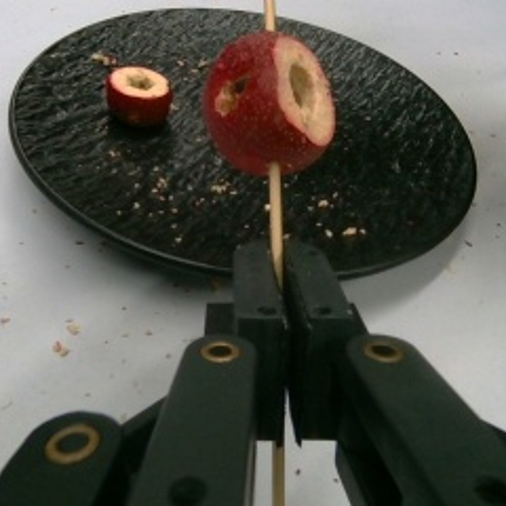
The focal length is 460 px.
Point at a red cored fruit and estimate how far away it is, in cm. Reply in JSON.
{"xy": [268, 112], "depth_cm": 8.3}
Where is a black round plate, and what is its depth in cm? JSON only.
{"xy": [144, 184], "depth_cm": 18.1}
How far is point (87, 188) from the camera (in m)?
0.17
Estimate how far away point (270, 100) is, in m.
0.08
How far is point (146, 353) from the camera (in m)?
0.15
